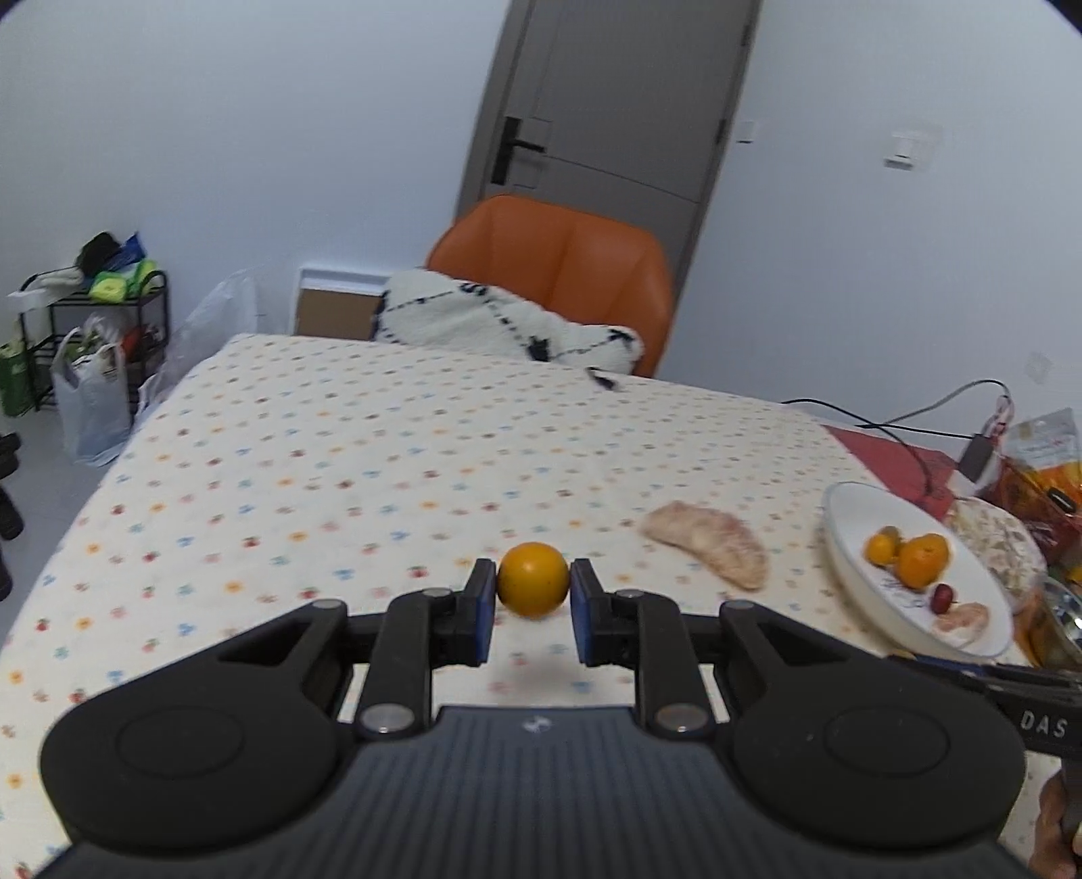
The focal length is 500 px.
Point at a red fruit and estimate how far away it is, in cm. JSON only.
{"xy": [941, 602], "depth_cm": 28.7}
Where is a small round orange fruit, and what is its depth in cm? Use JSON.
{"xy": [531, 581], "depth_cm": 14.1}
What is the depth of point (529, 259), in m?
0.95
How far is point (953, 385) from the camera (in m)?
0.78
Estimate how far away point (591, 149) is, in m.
1.49
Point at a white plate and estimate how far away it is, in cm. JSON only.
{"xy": [854, 508], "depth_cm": 36.7}
